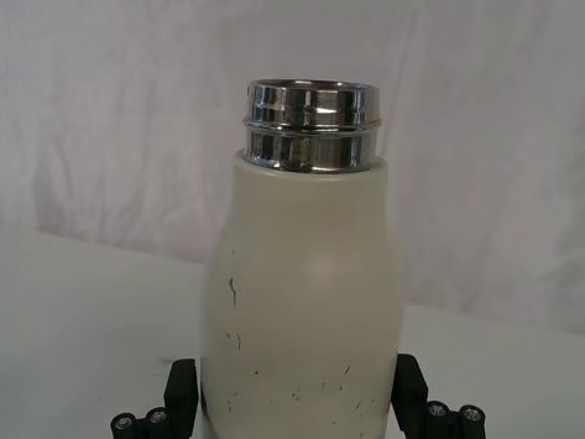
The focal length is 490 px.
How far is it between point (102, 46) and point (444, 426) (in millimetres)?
549

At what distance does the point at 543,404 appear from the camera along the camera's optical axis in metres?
0.351

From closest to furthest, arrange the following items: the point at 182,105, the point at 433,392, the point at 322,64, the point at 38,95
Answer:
the point at 433,392 → the point at 322,64 → the point at 182,105 → the point at 38,95

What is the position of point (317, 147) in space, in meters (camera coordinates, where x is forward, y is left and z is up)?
(0.126, -0.006, 0.019)

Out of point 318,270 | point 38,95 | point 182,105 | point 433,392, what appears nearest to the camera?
point 318,270

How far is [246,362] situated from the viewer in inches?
5.57

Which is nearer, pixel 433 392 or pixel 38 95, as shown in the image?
pixel 433 392

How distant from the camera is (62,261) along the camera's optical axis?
513mm

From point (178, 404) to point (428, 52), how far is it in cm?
40.8

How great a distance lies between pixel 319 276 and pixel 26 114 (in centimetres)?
61.1

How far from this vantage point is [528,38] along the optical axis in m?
0.435

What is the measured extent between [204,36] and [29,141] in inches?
11.37

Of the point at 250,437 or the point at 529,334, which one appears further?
the point at 529,334

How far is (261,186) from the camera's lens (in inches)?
5.15

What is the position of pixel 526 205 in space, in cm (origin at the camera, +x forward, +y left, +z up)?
(48.2, -22.8, 1.3)

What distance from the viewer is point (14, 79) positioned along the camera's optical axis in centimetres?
59.9

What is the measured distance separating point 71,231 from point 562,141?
58.9 cm

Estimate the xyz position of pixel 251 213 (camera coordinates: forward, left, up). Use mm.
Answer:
(135, 11, 2)

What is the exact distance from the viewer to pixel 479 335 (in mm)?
429

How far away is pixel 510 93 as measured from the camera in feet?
1.487

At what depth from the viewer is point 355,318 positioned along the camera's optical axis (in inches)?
5.42

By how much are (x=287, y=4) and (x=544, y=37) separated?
0.783 feet
